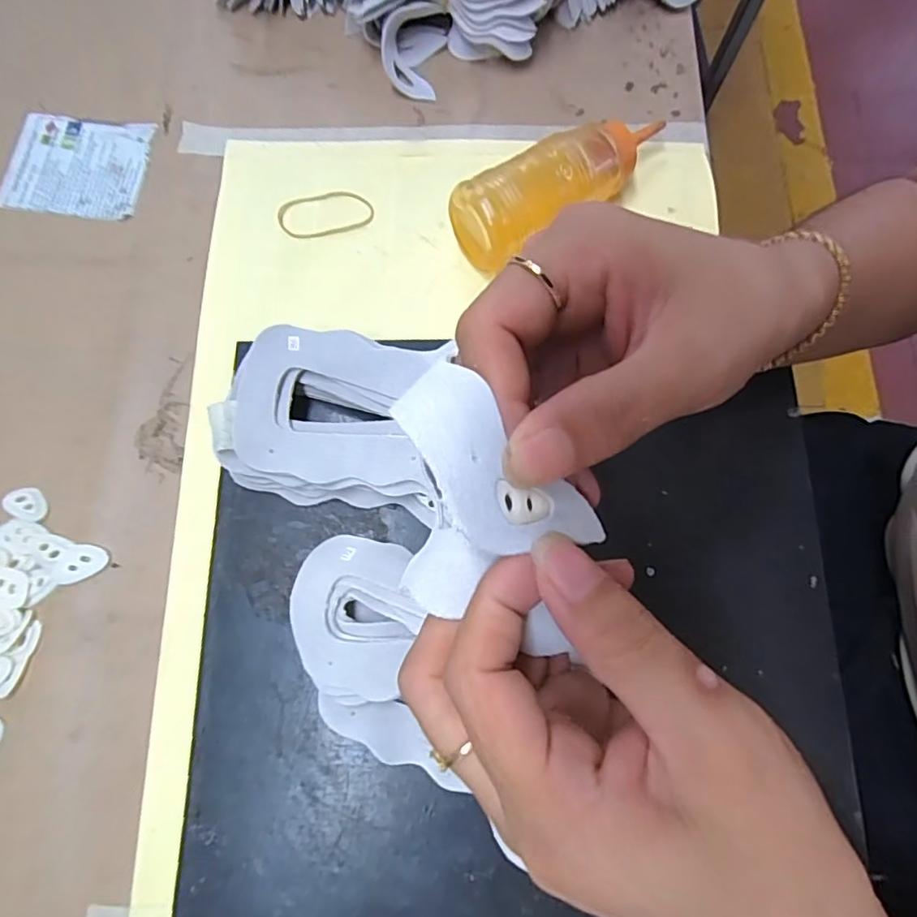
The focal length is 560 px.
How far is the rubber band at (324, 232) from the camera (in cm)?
35.0
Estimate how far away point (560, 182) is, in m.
0.310
